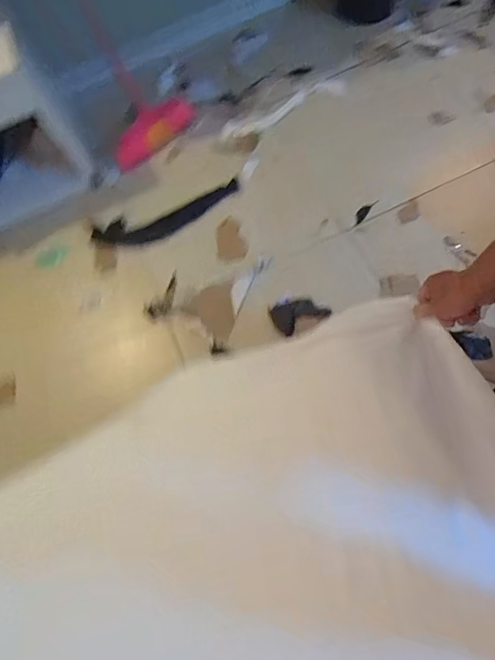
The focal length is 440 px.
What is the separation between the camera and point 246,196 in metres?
1.42

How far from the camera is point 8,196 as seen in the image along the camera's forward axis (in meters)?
1.47

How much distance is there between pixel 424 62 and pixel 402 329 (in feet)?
4.60

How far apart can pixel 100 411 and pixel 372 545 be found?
0.94 meters

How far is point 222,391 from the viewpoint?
0.70m

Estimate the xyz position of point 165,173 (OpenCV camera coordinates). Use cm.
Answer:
(-27.2, -52.1, 140.8)

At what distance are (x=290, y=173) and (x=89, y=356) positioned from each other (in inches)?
34.39

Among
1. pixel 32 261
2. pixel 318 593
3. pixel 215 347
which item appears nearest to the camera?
pixel 318 593

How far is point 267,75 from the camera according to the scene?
61.50 inches

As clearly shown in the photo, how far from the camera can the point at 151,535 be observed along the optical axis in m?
0.64

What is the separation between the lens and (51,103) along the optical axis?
1.34m

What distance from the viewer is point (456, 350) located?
2.282ft

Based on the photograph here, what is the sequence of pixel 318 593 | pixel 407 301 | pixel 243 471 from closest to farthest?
pixel 318 593
pixel 243 471
pixel 407 301

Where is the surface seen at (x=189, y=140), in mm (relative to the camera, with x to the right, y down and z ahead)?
(-204, -668, 1477)

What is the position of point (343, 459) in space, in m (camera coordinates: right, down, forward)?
(0.135, 0.179, 0.656)

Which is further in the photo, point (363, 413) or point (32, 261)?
point (32, 261)

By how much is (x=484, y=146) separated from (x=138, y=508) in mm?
1479

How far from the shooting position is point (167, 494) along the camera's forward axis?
662 mm

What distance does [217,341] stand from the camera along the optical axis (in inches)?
49.97

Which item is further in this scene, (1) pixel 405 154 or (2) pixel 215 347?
(1) pixel 405 154

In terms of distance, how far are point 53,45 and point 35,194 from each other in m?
0.50

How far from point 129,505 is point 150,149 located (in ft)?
4.02

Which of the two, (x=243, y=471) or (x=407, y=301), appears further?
(x=407, y=301)
